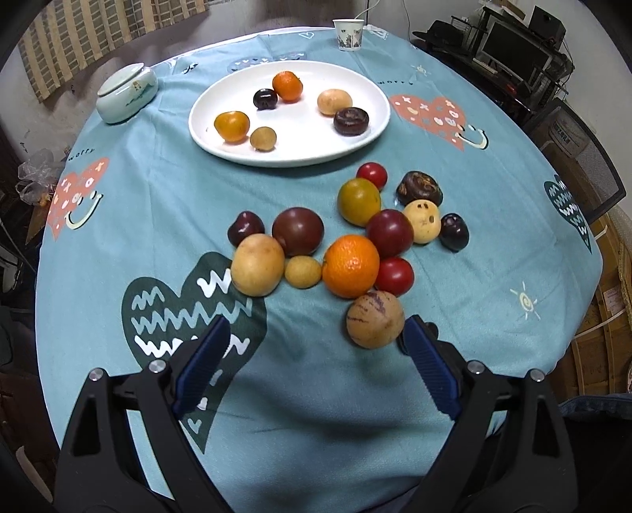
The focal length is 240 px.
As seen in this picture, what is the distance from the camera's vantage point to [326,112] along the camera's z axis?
0.268 meters

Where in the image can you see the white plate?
(316, 154)

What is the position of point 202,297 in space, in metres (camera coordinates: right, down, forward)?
(-0.092, 0.039, 0.179)

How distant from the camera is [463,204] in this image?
0.775ft

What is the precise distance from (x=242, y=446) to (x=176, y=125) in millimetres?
382

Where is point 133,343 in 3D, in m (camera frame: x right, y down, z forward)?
(-0.160, 0.082, 0.157)

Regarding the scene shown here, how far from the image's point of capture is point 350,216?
0.203 meters

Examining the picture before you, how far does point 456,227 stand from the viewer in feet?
0.630

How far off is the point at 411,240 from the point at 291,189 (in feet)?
0.395

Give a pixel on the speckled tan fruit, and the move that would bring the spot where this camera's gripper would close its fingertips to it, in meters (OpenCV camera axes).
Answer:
[375, 320], offset (0.039, 0.010, 0.018)

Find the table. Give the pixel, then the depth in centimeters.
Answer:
[493,189], 25.2 centimeters

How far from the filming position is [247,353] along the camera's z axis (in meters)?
0.165

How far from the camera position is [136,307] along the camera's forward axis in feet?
0.561

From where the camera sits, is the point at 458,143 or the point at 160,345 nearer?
the point at 160,345

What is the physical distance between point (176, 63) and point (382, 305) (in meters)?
0.685

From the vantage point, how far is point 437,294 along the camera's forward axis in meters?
0.190

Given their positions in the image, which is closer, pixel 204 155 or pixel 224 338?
pixel 224 338

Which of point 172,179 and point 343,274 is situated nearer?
point 343,274

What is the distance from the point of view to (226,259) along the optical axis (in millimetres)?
194

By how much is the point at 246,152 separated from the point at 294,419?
0.259m
